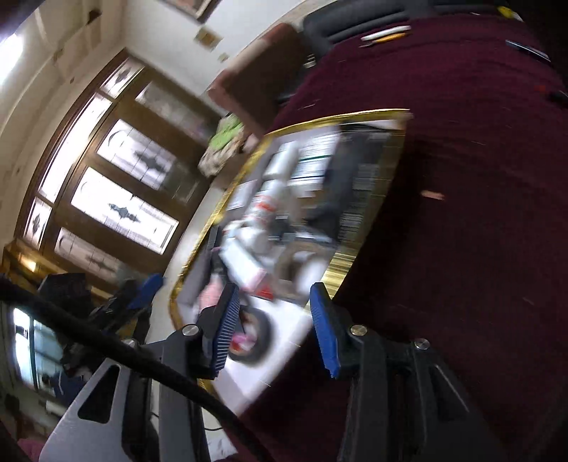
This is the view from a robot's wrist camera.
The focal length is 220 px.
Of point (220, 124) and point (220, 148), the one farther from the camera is point (220, 124).
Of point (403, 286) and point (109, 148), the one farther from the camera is point (109, 148).
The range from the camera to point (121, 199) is 2.28m.
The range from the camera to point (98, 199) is 2.09m.
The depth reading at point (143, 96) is 2.14m.
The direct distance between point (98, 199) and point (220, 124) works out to 1.82m.
